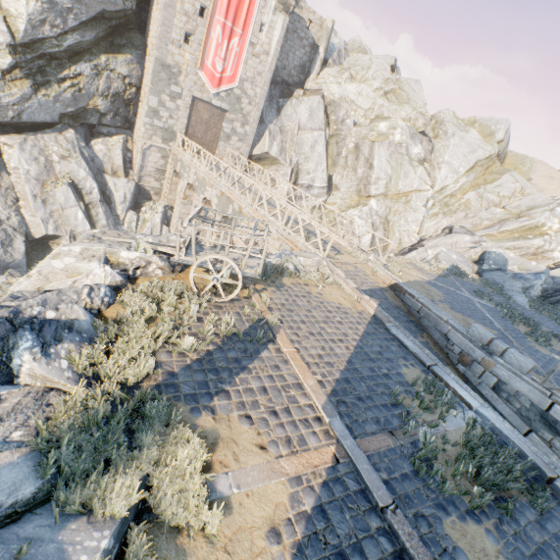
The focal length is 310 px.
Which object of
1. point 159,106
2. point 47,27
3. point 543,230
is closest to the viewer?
point 47,27

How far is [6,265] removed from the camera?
60.4 feet

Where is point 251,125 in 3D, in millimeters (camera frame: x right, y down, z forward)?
(-2441, -13429, 26927)

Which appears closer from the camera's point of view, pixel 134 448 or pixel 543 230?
pixel 134 448

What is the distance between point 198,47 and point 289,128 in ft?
34.5

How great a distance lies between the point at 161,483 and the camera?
3.57m

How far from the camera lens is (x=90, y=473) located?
3371 mm

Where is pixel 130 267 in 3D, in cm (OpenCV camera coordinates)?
(-330, -29, 701)

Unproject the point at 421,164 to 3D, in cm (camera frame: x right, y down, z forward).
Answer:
(1341, -1100, 2930)

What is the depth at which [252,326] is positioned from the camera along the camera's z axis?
23.5ft

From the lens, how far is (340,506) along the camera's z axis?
13.9 ft

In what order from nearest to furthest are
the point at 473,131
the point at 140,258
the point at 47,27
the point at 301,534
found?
1. the point at 301,534
2. the point at 140,258
3. the point at 47,27
4. the point at 473,131

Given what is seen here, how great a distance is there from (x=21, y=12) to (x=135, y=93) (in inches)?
279

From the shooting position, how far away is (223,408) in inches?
195

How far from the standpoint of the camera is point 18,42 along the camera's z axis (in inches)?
654

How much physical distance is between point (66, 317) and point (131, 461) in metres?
2.91

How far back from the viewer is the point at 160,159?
24.4 meters

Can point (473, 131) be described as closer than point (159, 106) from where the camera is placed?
No

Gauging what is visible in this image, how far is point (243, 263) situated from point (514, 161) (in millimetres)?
38784

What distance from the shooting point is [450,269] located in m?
20.0

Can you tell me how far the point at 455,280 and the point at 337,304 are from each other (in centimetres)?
1218

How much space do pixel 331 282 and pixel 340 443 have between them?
6522mm
